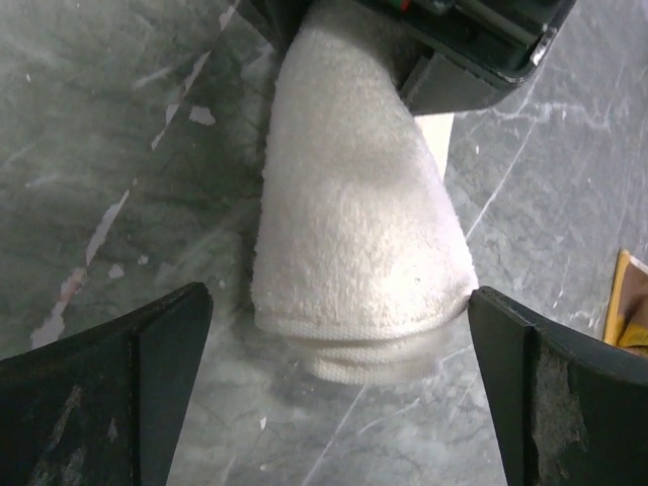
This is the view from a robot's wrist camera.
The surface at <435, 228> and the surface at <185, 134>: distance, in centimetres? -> I get 9.1 centimetres.
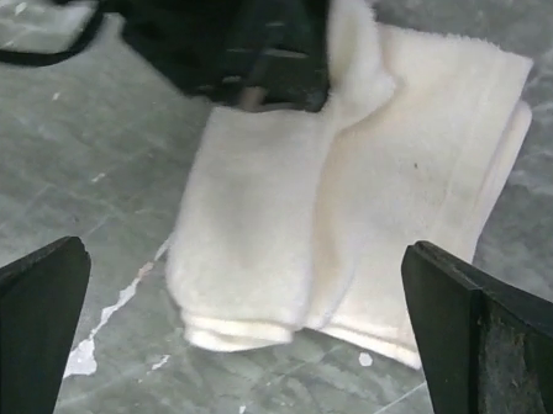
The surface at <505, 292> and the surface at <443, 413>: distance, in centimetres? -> I get 3.6 centimetres.
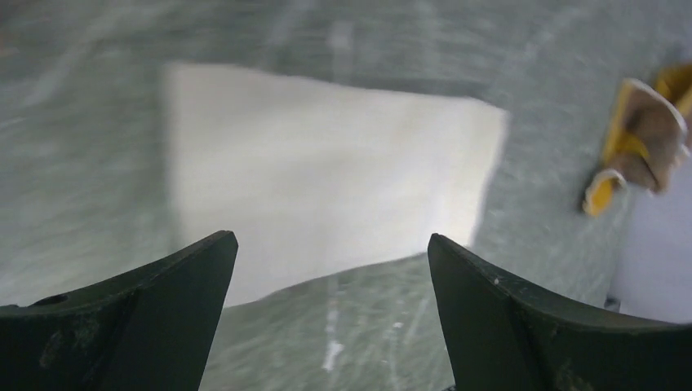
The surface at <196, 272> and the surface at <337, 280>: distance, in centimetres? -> I get 23.0 centimetres.
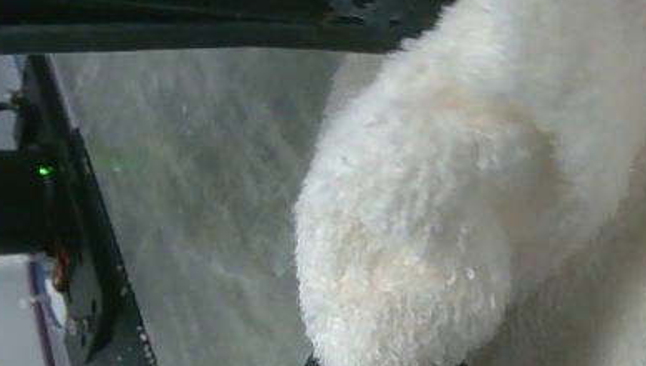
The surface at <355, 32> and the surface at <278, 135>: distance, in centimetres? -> I get 15.0 centimetres.
